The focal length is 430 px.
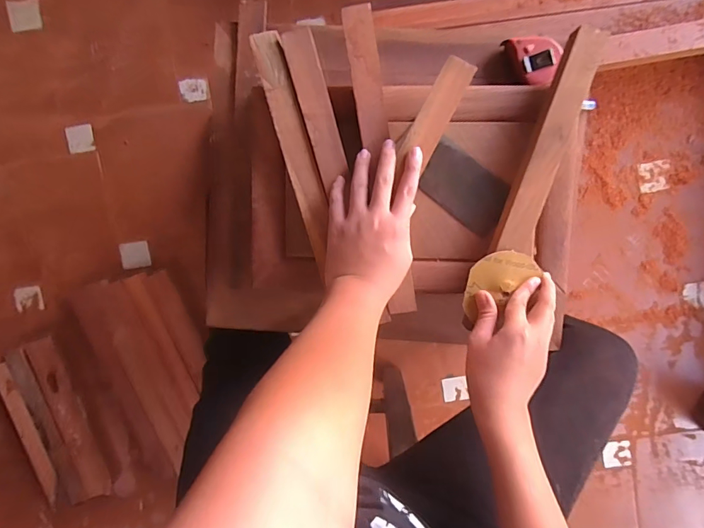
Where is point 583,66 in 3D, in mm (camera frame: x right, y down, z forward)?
(244, -208, 456)

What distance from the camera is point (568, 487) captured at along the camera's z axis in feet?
1.59

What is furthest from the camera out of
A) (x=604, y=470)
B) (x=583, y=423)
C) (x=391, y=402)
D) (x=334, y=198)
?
(x=604, y=470)

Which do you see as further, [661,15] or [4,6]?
[4,6]

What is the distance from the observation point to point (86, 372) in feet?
3.73

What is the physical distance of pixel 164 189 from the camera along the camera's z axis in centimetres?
111.3

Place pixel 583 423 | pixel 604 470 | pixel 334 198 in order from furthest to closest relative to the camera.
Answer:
pixel 604 470 > pixel 583 423 > pixel 334 198

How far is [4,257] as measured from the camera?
1148 millimetres

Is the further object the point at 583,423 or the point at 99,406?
the point at 99,406

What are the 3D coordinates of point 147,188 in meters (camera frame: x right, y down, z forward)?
(-0.522, -0.193, 1.111)

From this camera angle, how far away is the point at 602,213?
1.04m

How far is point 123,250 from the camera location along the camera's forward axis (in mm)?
1111

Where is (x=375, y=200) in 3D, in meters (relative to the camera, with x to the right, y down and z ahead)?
(0.024, -0.064, 0.430)

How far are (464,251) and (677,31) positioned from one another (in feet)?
2.67

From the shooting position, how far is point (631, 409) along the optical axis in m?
1.10

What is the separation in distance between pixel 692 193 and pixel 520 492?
99.0 centimetres

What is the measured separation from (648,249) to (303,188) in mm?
957

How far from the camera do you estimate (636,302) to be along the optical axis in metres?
1.06

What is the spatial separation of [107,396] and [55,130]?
0.70 meters

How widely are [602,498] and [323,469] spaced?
122.9cm

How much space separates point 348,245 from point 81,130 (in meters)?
1.02

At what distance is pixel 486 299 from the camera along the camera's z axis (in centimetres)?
47.0

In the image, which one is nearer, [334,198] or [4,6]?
[334,198]
